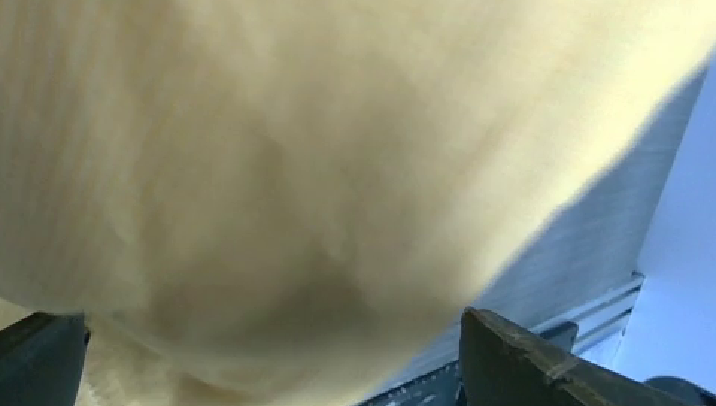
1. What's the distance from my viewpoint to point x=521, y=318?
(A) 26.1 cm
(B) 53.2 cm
(B) 53.2 cm
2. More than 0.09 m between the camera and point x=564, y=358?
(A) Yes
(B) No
(A) Yes
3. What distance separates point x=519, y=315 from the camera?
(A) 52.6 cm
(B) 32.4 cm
(A) 52.6 cm
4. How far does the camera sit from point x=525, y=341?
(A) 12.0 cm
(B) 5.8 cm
(A) 12.0 cm
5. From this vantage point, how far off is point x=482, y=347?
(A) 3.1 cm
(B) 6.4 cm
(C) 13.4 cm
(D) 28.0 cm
(C) 13.4 cm
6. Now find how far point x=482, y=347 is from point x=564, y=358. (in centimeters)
2.5 cm
